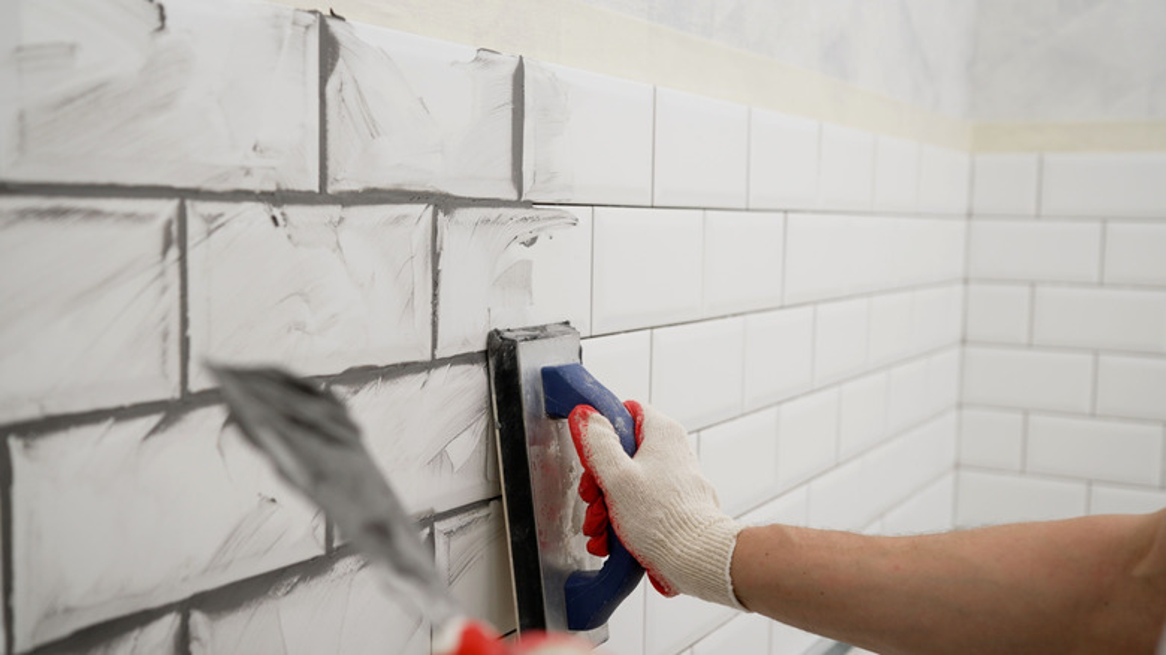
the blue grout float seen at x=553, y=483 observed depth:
104 centimetres
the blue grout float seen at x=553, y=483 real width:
10 centimetres
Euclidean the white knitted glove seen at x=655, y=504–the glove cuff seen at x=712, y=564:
7 centimetres
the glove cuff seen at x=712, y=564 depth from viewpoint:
105 centimetres
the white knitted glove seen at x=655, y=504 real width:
10 centimetres
